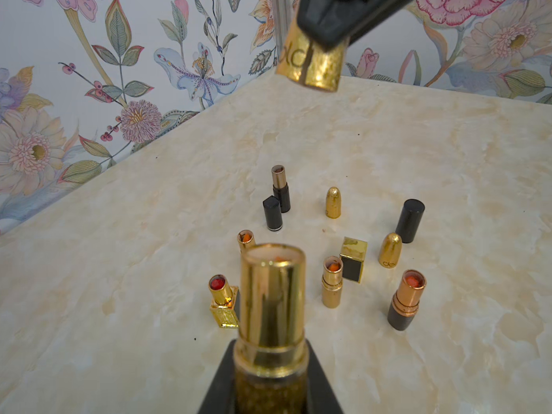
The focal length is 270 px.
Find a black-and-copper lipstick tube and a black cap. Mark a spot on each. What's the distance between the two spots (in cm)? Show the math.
Black-and-copper lipstick tube: at (404, 305), depth ≈ 21.7 cm
Black cap: at (272, 211), depth ≈ 32.8 cm
Offset in the image plane ≈ 12.7 cm
Depth offset = 32.8 - 21.7 = 11.1 cm
Total distance = √(offset in the image plane² + depth offset²) = √(12.7² + 11.1²) = 16.9 cm
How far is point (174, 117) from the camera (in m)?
0.615
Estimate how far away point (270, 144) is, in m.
0.488
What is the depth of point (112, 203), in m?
0.430
